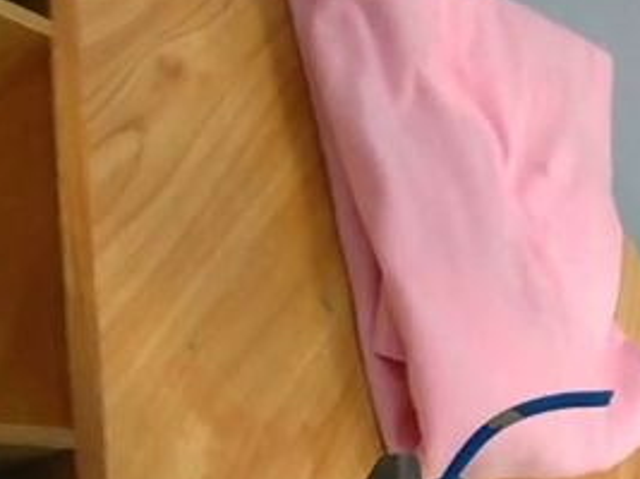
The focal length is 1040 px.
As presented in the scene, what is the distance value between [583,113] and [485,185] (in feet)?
0.408

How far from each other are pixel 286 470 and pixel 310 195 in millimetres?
99

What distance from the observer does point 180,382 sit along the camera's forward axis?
0.923 ft

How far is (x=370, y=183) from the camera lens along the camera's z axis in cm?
34.6

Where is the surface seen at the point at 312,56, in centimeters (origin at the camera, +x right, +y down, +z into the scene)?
(-0.1, -6.1, 36.2)

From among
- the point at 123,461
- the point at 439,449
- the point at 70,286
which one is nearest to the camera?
the point at 70,286

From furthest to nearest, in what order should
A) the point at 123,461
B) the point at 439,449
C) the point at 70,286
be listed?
the point at 439,449 > the point at 123,461 > the point at 70,286

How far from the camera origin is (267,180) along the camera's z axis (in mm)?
342

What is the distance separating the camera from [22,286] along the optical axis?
0.207 meters

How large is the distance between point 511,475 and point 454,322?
0.072 meters

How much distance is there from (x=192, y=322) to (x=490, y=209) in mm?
142

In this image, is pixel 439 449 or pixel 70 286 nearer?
pixel 70 286

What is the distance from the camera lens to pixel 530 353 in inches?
14.72

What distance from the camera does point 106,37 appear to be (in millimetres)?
304

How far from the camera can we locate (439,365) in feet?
1.085

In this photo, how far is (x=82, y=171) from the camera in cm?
21.2

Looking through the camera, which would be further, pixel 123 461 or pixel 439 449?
pixel 439 449

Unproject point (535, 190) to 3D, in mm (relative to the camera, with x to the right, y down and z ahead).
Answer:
(94, -21, 444)

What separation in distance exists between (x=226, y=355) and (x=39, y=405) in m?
0.106

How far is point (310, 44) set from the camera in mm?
363

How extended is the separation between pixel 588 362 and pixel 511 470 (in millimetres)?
80

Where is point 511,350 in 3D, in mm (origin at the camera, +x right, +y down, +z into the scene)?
(69, 40, 364)
